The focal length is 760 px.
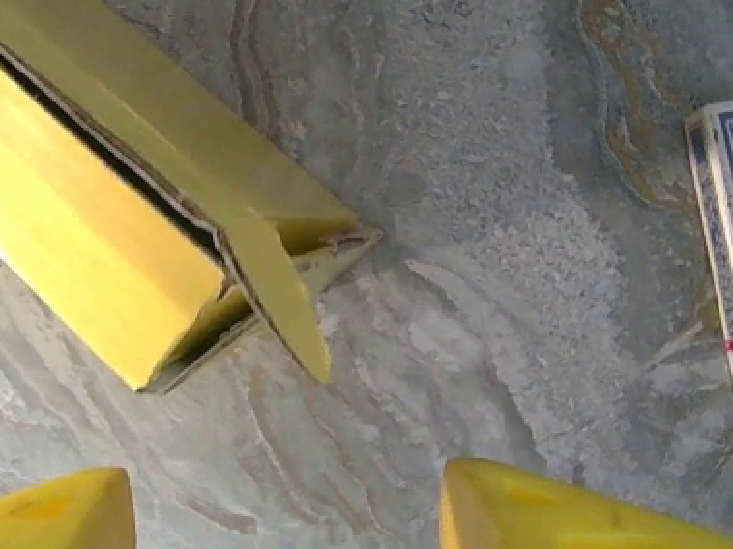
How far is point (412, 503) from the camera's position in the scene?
0.248m

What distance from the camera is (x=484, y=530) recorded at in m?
0.079

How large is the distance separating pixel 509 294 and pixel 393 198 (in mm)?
48

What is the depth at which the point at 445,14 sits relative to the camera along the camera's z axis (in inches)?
9.74

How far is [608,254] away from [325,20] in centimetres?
11.9

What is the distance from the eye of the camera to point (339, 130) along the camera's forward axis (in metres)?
0.249

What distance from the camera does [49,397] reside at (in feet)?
0.835

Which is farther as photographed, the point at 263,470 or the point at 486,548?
the point at 263,470

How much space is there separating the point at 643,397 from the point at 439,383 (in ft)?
0.200

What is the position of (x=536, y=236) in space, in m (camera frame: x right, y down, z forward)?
(0.053, -0.012, 0.246)

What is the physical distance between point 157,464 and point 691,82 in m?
0.212

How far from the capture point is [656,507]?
0.244 m

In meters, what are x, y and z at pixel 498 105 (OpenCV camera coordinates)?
(0.042, -0.055, 0.247)

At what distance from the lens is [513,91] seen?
24.6 cm

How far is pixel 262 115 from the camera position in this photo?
251 millimetres

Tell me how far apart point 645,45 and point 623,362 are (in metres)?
0.100

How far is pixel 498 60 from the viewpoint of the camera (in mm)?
247

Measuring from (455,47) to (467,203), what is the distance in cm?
5.2

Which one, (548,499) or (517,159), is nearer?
(548,499)

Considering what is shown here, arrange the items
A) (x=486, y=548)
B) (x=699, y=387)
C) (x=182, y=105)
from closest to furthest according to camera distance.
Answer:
(x=486, y=548) < (x=182, y=105) < (x=699, y=387)

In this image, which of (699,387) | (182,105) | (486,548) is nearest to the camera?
(486,548)

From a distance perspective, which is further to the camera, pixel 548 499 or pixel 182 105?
pixel 182 105

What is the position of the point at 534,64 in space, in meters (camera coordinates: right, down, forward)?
(0.054, -0.068, 0.246)
